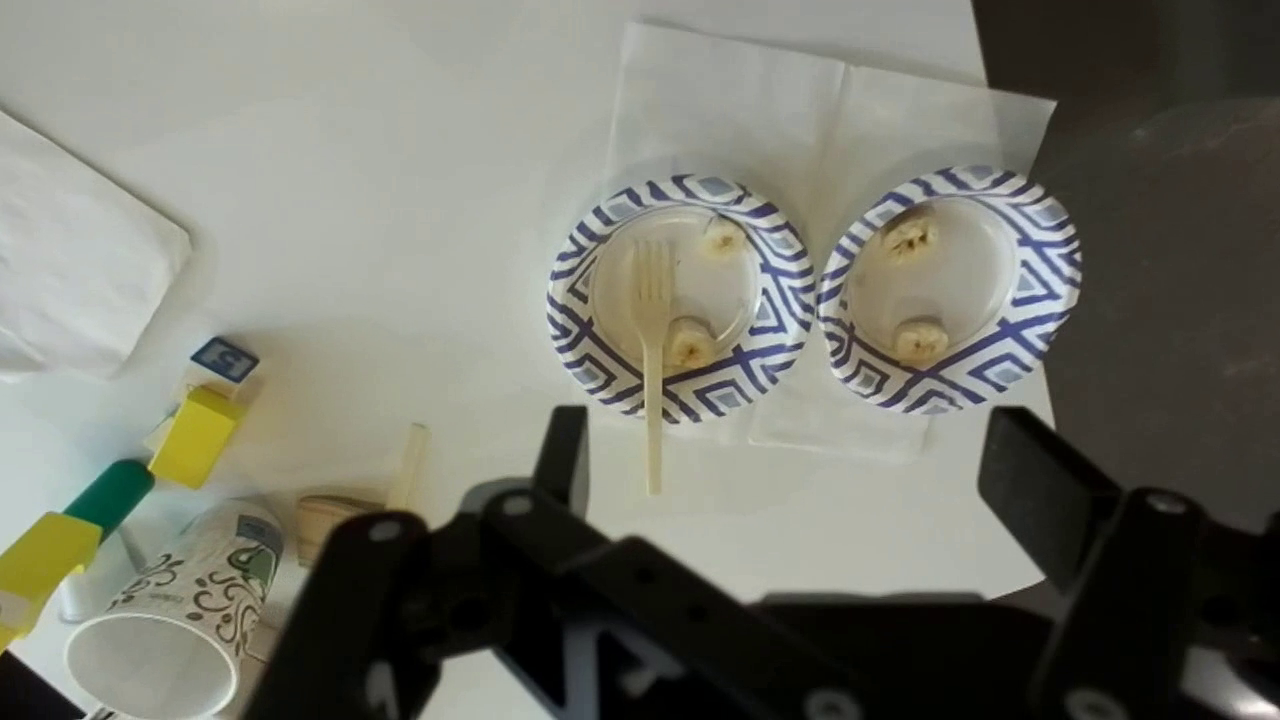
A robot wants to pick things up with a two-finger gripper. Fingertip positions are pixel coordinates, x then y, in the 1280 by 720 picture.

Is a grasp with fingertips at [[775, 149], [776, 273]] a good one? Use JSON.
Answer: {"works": false, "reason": "misses"}

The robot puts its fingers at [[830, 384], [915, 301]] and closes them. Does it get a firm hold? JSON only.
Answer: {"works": true}

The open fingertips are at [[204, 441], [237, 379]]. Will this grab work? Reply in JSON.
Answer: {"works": false, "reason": "too_narrow"}

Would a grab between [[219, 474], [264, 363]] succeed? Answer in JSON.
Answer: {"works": false, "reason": "blocked"}

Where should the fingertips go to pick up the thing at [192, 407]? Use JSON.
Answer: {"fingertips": [[177, 391], [263, 430]]}

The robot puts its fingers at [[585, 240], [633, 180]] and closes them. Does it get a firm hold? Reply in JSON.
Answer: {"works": false, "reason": "too_narrow"}

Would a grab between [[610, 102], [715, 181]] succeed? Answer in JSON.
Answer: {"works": false, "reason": "finger_hits_object"}

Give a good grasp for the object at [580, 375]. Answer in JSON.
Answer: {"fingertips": [[540, 327], [688, 296]]}

